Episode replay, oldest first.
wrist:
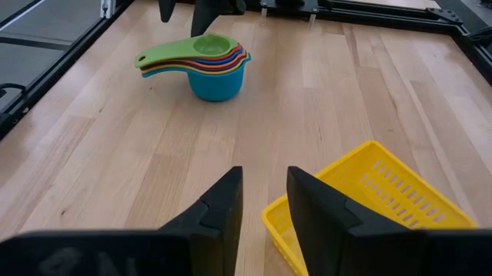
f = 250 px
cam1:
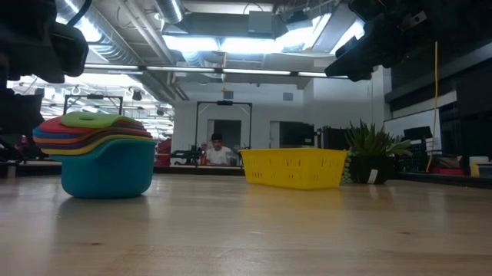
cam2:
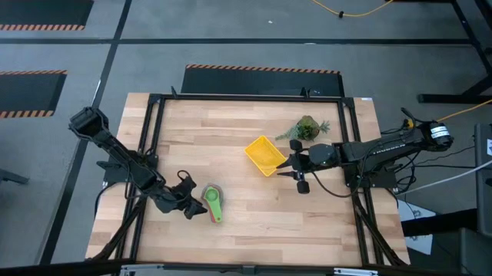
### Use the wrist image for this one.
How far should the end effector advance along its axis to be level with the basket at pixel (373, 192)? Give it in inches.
5

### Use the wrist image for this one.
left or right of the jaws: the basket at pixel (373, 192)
right

